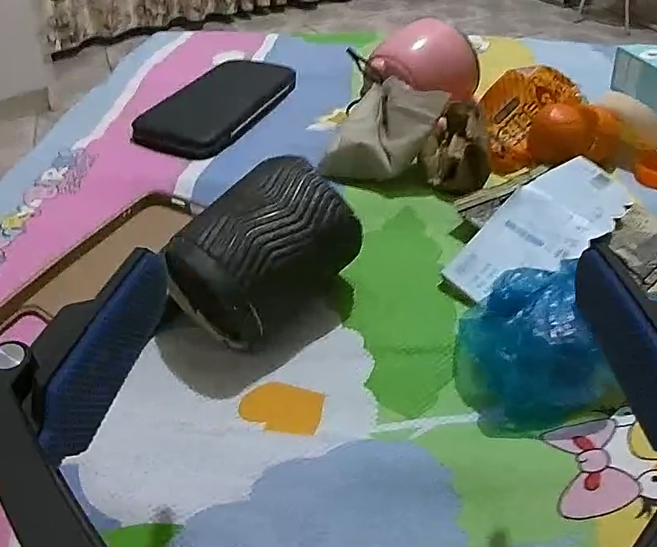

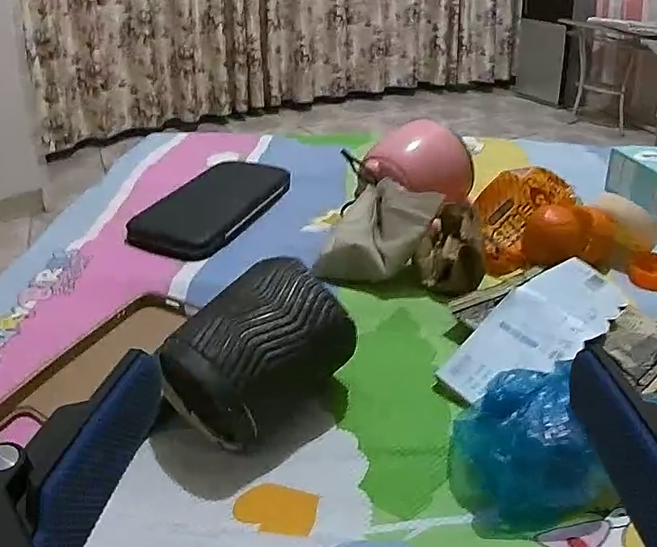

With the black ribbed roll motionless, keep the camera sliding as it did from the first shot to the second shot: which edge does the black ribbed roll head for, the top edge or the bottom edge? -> the bottom edge
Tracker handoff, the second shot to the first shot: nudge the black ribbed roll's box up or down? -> up
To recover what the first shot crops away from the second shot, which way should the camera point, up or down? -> up
